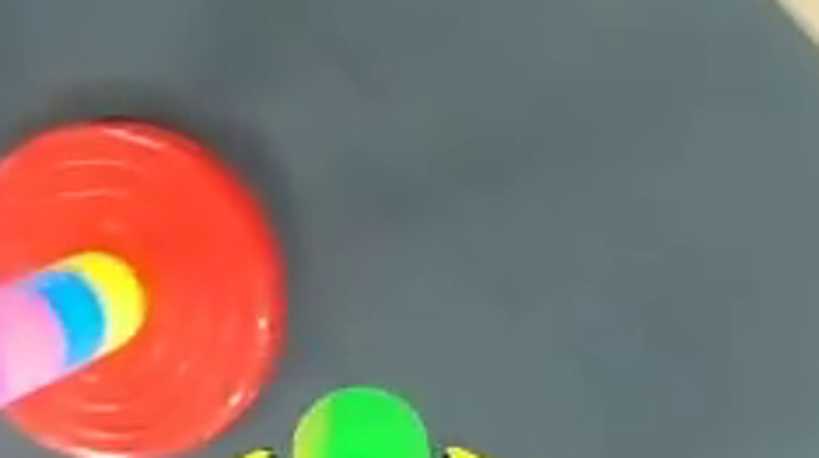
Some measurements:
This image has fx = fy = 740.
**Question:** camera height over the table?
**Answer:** 35.7 centimeters

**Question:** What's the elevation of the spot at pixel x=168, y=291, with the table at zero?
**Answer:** 2.3 centimeters

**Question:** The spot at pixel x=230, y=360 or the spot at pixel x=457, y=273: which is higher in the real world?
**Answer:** the spot at pixel x=230, y=360

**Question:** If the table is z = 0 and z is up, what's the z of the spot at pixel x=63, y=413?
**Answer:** 2.3 centimeters

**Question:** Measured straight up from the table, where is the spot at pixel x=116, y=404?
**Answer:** 2.3 centimeters

